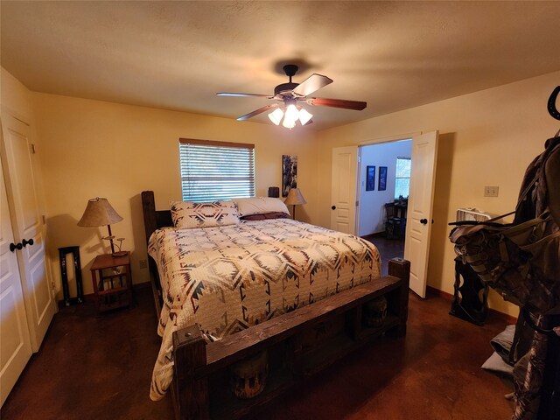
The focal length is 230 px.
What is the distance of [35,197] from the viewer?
228 cm

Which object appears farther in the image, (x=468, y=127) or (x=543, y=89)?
(x=468, y=127)

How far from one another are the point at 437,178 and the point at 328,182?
1817 mm

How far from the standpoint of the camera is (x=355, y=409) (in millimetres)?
1469

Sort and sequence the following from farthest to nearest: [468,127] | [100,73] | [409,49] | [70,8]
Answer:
[468,127]
[100,73]
[409,49]
[70,8]

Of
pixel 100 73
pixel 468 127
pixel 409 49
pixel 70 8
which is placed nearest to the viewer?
pixel 70 8

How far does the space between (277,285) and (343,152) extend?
9.84 feet

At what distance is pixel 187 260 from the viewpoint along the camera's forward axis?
1630 millimetres

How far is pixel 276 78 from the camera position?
215cm

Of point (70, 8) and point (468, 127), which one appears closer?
point (70, 8)

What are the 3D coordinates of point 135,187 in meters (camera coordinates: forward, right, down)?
(3.01, -1.86, -0.29)

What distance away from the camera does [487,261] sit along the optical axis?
3.20ft

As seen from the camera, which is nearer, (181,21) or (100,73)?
(181,21)

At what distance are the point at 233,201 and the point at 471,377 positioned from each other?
295 cm

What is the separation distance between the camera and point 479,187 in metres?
2.51

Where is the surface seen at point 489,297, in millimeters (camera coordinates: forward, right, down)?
(2488, 2225, 934)

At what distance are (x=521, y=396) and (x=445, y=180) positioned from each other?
88.2 inches

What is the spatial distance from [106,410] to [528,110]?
406 cm

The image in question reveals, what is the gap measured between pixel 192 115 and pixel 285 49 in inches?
80.8

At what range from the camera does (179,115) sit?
320 cm

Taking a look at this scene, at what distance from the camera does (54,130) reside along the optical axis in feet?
8.36

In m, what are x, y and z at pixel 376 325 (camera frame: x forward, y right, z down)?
(1.92, 0.79, 0.94)

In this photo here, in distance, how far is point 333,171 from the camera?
412 cm
